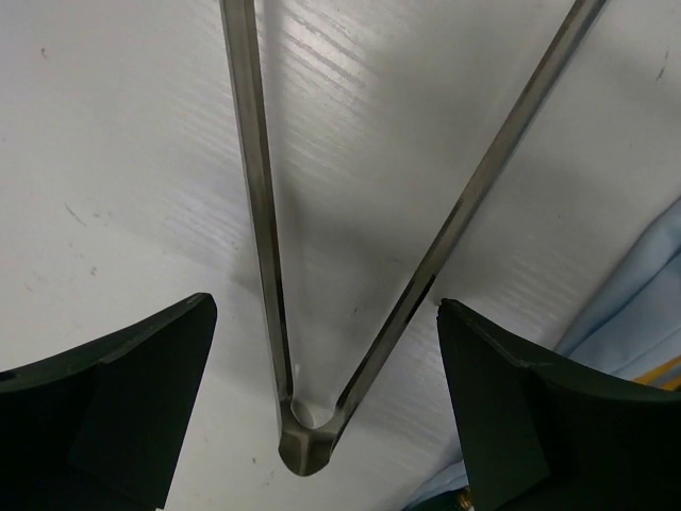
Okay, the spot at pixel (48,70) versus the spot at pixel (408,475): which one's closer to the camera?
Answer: The spot at pixel (48,70)
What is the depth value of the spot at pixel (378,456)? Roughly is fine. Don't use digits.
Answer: Nineteen centimetres
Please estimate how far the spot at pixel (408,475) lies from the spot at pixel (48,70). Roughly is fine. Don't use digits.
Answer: Twenty-one centimetres
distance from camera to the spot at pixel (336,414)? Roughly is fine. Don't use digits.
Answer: Eighteen centimetres
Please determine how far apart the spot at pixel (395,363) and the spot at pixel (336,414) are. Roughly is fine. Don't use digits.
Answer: Four centimetres
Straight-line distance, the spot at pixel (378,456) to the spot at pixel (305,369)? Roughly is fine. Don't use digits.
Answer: Five centimetres
